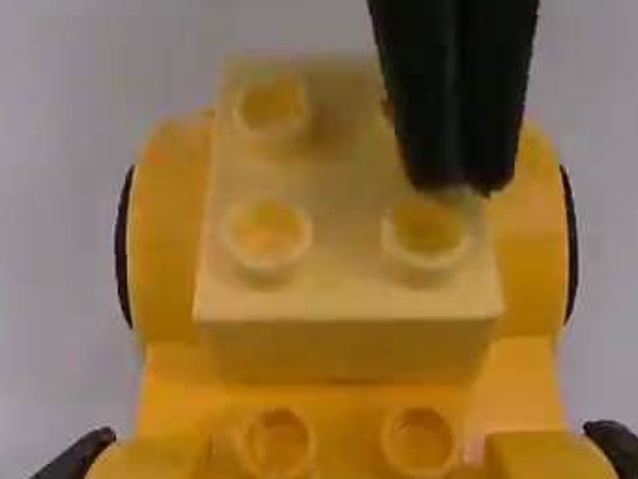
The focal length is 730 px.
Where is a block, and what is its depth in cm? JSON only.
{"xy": [328, 259], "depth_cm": 7.7}
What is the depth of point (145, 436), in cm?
8.5
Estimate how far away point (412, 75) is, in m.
0.07
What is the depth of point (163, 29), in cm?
15.3
